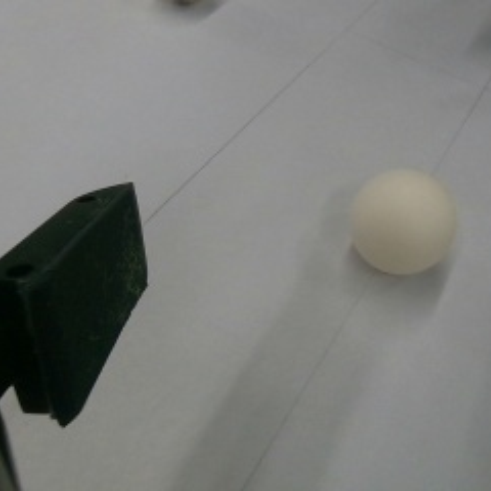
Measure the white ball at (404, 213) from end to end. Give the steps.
Physical span ≈ 3.8 cm
Edge pixels: (404, 170), (404, 273)
Span in pixels = 273 − 170 = 103 px
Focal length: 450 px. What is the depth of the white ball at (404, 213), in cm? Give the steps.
Depth = focal length × physical span / span in pixels = 450 × 3.8 / 103 = 16.6 cm
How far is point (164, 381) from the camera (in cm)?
15.0
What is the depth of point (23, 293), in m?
0.06
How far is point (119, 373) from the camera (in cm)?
15.0
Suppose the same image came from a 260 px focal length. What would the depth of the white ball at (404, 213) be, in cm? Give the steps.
Depth = focal length × physical span / span in pixels = 260 × 3.8 / 103 = 9.6 cm
